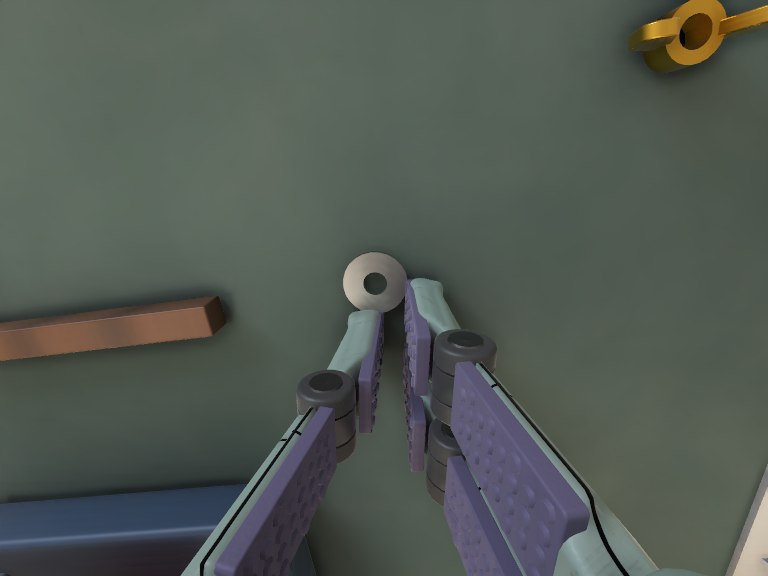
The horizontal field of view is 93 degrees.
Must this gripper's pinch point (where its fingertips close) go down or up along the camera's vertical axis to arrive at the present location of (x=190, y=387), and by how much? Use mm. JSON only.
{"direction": "down", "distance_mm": 20}

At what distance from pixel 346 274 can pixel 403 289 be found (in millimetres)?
22

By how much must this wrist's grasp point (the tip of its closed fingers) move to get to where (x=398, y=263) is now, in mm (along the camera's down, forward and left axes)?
(-32, 5, -2)

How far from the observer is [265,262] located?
137mm

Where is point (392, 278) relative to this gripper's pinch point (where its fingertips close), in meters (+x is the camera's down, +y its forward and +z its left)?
(-0.026, 0.007, 0.000)

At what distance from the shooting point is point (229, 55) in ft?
0.378

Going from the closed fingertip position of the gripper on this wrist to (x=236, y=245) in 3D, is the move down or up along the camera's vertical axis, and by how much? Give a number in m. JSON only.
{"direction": "up", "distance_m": 0.038}

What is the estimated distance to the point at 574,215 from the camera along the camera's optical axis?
0.128m

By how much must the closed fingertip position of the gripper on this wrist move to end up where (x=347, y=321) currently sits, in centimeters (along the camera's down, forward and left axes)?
(-1.0, 1.5, 1.8)

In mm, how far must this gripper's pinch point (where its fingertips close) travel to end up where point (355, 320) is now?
18

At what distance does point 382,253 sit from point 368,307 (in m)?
0.022

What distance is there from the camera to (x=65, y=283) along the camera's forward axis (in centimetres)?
14.3

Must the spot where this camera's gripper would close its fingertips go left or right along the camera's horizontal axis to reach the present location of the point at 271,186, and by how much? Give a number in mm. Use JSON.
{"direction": "left", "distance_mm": 43}

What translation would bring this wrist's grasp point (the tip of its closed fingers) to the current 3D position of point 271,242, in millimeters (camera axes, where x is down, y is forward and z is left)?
(-39, 6, 45)

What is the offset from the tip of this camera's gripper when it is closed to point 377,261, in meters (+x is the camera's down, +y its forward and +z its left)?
(-0.032, 0.005, 0.006)

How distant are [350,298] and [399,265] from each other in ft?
0.074

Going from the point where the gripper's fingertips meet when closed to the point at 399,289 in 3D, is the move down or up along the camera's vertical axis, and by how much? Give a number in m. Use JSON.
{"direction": "up", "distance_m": 0.022}

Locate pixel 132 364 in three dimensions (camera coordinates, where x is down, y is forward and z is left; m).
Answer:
(0.032, 0.154, 0.106)

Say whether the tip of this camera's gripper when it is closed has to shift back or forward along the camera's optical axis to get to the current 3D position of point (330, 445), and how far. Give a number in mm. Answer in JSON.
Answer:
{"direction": "back", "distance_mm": 44}

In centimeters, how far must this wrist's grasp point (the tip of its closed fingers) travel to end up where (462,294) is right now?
3.5
